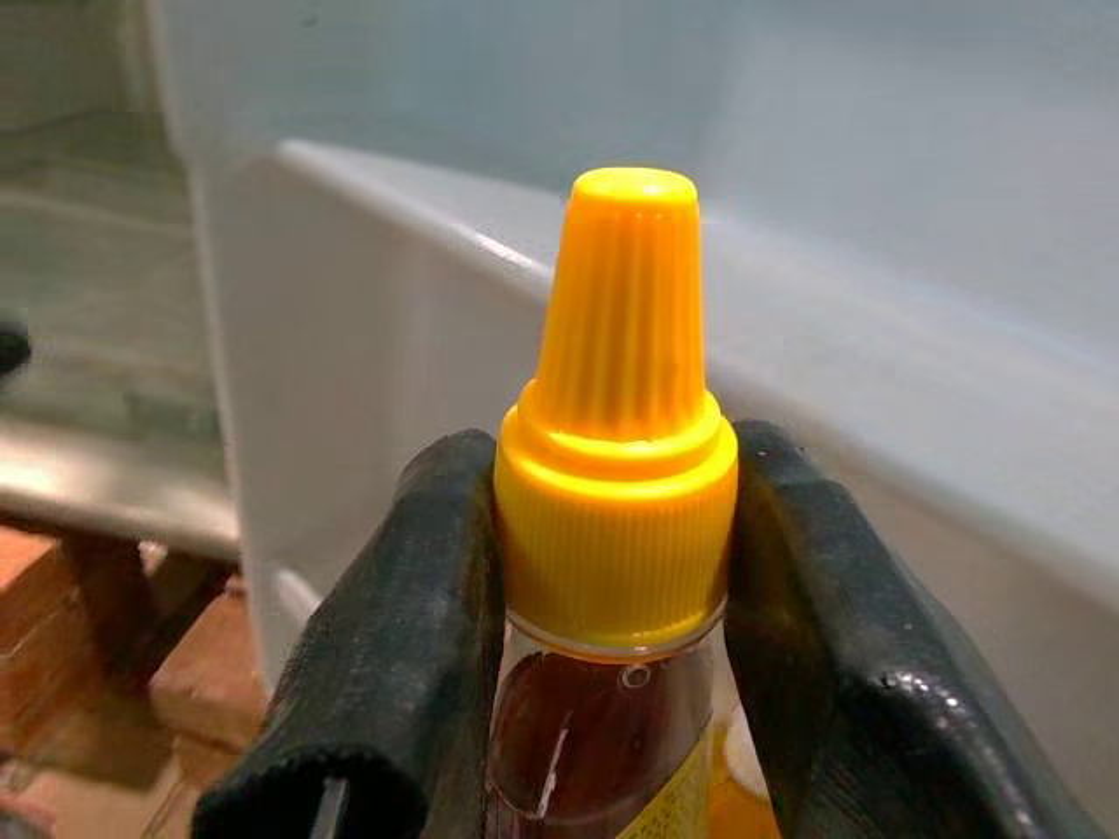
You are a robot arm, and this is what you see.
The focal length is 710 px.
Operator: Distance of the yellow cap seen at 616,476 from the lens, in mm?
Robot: 70 mm
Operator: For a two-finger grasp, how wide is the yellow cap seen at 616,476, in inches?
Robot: 0.9 in
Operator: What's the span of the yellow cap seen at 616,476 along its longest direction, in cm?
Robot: 5.0 cm
